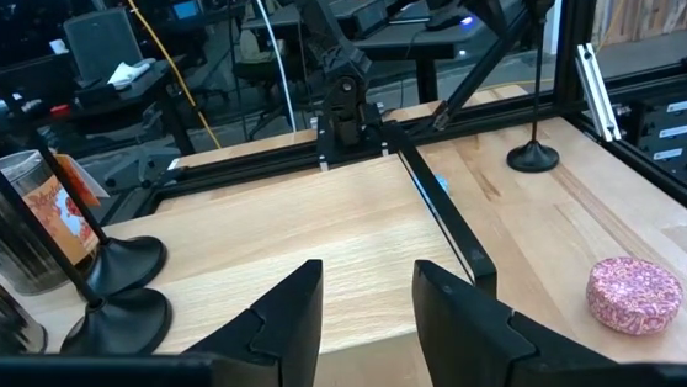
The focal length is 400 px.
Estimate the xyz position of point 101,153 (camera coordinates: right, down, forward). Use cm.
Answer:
(-214.1, -35.3, 344.4)

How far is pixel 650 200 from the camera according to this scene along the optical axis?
0.486m

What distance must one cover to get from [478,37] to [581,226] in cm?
73.1

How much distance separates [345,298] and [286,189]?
5.97 inches

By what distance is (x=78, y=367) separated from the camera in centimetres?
3.3

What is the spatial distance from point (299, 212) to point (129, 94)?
1.999m

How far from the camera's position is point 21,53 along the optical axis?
243.4cm

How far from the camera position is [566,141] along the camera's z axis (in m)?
0.636

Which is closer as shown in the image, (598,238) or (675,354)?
(675,354)

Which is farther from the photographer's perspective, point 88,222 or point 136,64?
point 136,64

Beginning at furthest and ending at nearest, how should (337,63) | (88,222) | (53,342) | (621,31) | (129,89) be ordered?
(621,31), (129,89), (337,63), (88,222), (53,342)

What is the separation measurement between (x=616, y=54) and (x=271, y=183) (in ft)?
11.276

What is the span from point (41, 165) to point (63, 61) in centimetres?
220.0

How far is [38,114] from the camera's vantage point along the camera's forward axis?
193.1 centimetres

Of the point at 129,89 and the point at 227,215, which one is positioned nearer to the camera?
the point at 227,215

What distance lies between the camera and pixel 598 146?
23.85 inches

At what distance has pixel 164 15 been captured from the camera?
113.43 inches

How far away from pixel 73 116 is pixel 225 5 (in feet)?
5.556

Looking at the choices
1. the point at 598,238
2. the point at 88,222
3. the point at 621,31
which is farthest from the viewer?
the point at 621,31

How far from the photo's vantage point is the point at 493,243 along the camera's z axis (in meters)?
0.475

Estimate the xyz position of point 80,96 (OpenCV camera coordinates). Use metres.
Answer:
(-1.294, -0.475, 1.917)

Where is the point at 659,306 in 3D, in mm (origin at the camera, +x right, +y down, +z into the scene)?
(256, 92, 326)

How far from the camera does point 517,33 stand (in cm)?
60.8
